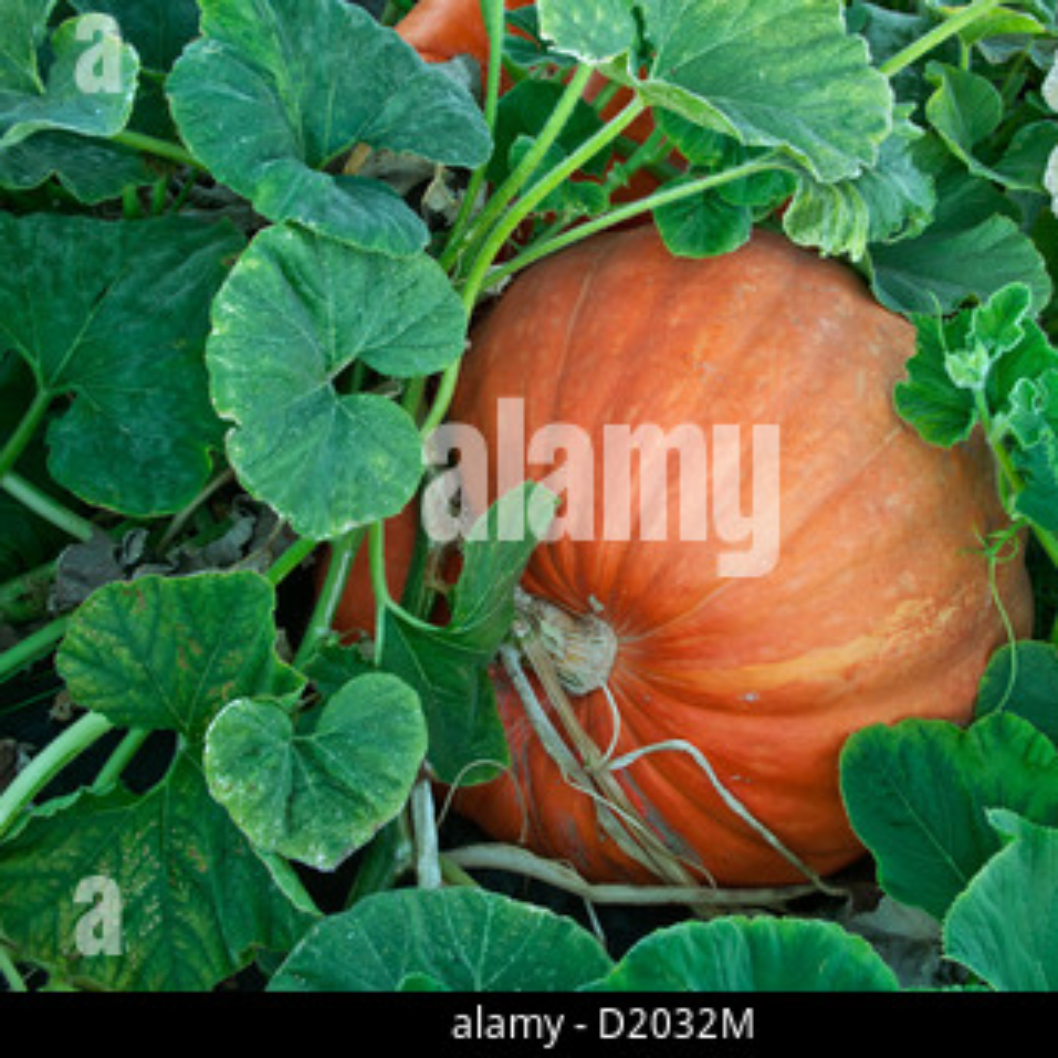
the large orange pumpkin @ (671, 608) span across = 0.38 meters.
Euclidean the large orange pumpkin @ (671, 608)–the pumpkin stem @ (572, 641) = 0.08 meters.
